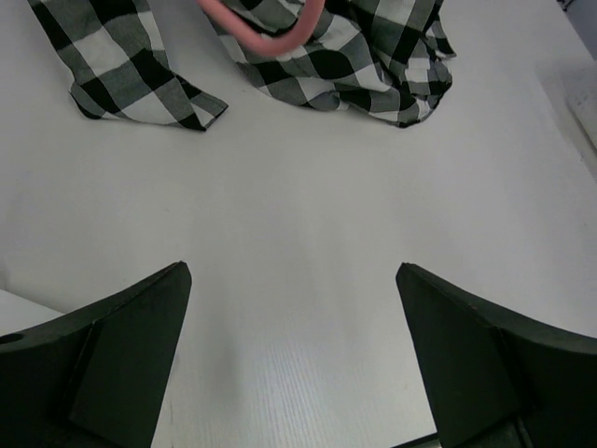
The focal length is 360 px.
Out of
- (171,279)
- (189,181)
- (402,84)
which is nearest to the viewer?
(171,279)

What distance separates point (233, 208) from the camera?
1.306ft

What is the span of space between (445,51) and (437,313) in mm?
599

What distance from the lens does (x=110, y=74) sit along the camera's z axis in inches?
14.52

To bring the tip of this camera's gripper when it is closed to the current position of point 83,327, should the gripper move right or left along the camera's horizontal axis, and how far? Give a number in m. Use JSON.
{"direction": "left", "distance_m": 0.047}

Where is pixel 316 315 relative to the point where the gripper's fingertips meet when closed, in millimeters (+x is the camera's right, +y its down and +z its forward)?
(19, 72, 225)

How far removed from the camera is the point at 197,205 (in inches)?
15.32

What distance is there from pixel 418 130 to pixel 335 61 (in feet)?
0.547

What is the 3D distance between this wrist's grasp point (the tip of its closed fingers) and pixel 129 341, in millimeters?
69

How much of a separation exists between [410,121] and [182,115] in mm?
303

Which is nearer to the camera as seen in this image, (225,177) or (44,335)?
(44,335)

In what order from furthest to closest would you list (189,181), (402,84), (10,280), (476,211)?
(402,84)
(476,211)
(189,181)
(10,280)

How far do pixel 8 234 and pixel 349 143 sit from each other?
381 millimetres

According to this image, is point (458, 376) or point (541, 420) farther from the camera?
point (458, 376)

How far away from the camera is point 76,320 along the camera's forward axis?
0.086 metres

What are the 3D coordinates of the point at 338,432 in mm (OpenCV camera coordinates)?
(36, 191, 336)

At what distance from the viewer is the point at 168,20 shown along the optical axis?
480 mm

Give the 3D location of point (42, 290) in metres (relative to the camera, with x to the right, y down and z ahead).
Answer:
(-0.231, 0.057, 0.323)

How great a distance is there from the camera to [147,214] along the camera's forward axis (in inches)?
14.68

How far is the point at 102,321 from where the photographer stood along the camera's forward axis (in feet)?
0.282

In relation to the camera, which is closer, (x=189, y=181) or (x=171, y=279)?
(x=171, y=279)

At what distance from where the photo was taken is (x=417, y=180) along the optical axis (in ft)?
1.564

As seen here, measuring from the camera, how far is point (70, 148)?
38.0 cm

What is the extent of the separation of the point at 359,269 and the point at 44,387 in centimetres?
36.0

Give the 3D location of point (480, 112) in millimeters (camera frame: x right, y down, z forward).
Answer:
(282, -179, 562)

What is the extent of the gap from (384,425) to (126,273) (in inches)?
11.33

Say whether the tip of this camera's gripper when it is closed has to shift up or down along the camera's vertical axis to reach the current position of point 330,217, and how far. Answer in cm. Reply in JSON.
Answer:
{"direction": "up", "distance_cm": 3.1}
